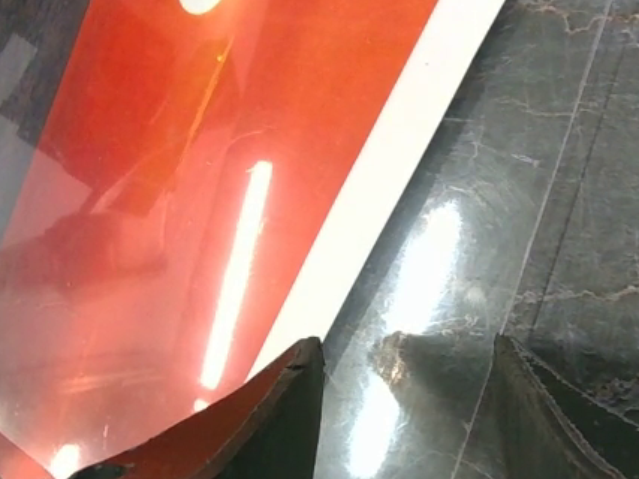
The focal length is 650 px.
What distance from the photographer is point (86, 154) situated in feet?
0.785

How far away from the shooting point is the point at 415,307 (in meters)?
0.162

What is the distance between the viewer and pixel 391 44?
0.542ft

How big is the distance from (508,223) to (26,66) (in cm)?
20.2

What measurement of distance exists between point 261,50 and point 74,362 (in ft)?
0.419

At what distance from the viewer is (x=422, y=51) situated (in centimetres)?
16.0

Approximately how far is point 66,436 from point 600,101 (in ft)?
0.682

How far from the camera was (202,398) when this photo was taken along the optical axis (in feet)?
0.649

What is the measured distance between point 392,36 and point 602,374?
97 mm

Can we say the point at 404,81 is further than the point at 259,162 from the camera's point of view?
No

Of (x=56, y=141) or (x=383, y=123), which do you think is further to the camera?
(x=56, y=141)

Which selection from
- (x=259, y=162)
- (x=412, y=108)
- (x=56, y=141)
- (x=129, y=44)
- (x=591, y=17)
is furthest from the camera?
(x=56, y=141)

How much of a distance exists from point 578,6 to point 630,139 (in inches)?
1.31

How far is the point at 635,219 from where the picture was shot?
5.18 inches

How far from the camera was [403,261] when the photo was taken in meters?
0.165

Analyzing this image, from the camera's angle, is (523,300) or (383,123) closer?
(523,300)

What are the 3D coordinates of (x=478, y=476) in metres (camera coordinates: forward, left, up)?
(0.149, -0.038, -0.057)

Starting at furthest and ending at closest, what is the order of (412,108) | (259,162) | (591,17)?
(259,162)
(412,108)
(591,17)

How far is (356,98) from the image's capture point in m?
0.171

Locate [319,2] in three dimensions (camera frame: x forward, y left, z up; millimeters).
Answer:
(180, -1, 64)

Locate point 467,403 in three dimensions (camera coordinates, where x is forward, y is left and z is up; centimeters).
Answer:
(15.2, -3.6, -4.0)

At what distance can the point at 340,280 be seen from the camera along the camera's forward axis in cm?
17.2

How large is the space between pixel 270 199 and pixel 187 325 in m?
0.049
